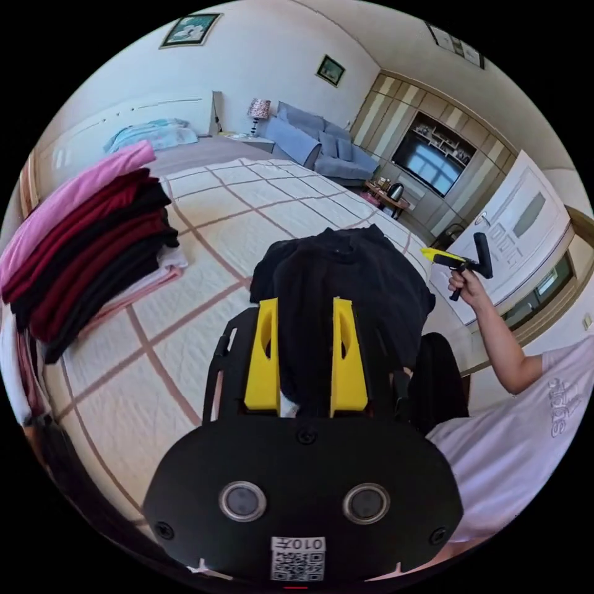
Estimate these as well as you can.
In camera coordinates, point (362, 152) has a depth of 253.0cm.
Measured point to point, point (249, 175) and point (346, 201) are 45.9cm apart.
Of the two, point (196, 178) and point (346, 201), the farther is point (346, 201).
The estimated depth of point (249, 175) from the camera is 61.8cm.
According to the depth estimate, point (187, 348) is 21.6cm from the camera.
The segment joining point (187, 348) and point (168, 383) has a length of 5.9cm.
